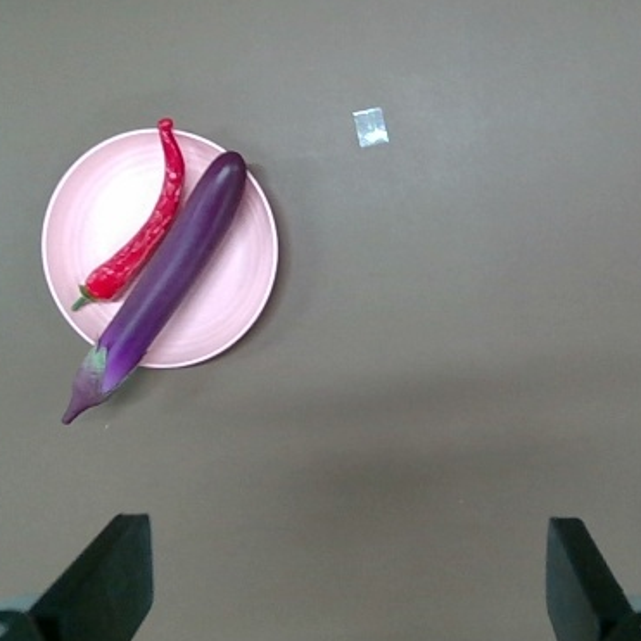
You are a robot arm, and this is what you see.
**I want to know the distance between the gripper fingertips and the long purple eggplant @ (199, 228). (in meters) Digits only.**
0.408

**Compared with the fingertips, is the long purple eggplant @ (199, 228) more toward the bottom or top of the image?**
top

